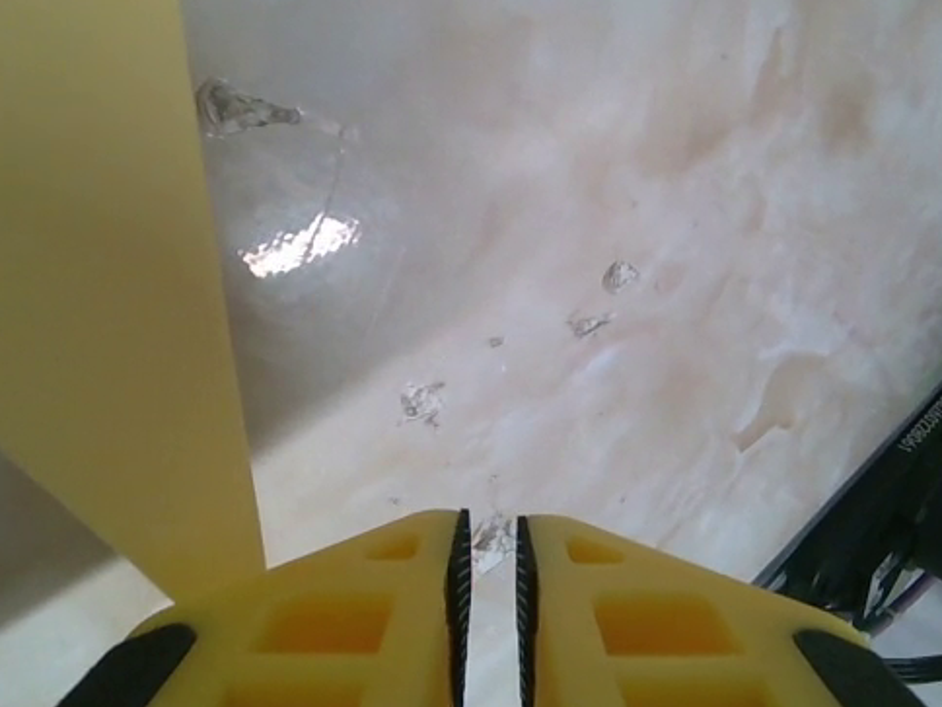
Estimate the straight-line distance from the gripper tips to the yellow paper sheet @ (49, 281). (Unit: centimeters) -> I'd put it at 5.8 cm.
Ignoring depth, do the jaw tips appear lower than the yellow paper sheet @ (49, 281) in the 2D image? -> Yes.
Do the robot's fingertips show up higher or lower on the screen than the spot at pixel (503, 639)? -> The robot's fingertips are higher in the image.
